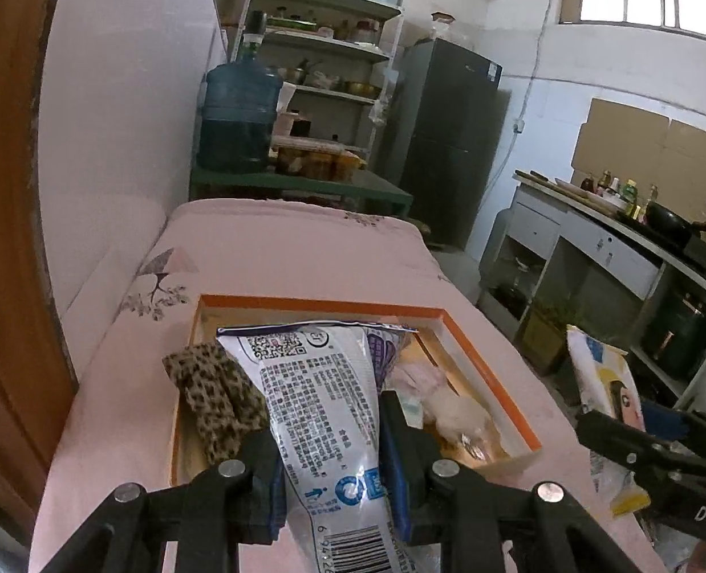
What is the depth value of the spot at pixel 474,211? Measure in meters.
It's about 2.567 m away.

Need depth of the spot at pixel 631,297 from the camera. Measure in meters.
1.134 m or so.

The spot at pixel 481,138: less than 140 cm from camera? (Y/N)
N

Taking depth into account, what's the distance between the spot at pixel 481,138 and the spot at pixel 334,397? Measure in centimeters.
That's roughly 260.9 cm.

